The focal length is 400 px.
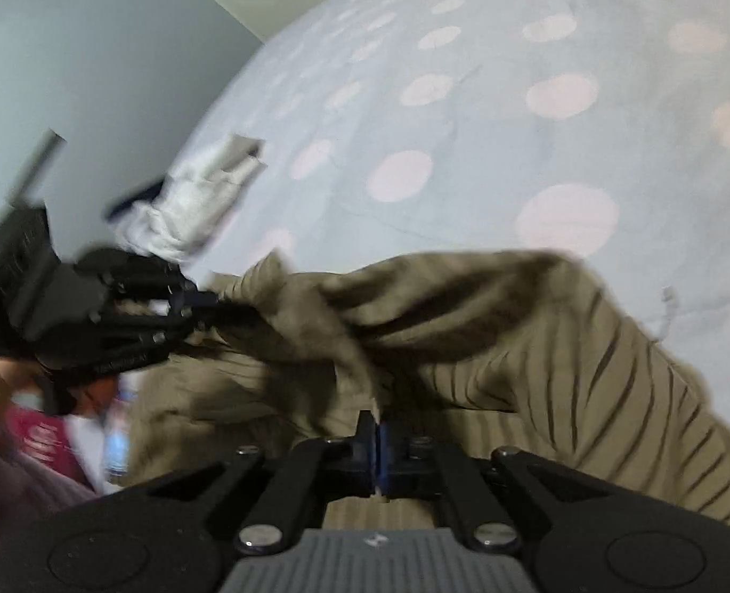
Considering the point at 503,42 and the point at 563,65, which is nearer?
the point at 563,65

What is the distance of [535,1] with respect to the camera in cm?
41.3

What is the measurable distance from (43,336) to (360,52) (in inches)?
27.32

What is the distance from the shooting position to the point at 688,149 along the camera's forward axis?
0.209 metres

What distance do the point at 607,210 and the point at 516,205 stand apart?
0.072 metres

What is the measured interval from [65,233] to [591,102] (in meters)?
2.043

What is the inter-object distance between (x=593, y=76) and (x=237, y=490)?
16.39 inches

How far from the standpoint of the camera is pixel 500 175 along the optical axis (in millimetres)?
311

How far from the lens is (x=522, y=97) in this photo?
0.339 metres

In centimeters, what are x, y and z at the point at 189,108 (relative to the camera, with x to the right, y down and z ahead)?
(-103.7, -112.0, 201.4)

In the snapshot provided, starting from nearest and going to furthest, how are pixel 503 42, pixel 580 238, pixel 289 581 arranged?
pixel 289 581 < pixel 580 238 < pixel 503 42

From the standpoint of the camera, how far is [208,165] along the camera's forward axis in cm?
62.0

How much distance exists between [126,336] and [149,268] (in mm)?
80

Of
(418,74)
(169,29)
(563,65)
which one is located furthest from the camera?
(169,29)

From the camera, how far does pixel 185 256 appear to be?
1.999ft

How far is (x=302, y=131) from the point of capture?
0.608 meters

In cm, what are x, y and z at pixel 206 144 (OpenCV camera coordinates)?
(-46.1, -44.8, 104.2)

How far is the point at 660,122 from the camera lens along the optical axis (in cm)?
23.2

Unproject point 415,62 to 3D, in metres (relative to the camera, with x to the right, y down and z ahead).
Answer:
(0.069, -0.340, 0.503)

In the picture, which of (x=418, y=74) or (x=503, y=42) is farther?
(x=418, y=74)

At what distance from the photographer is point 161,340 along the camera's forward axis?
244 mm

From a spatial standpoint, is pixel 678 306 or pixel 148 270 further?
pixel 148 270

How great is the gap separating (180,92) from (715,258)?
2.509m
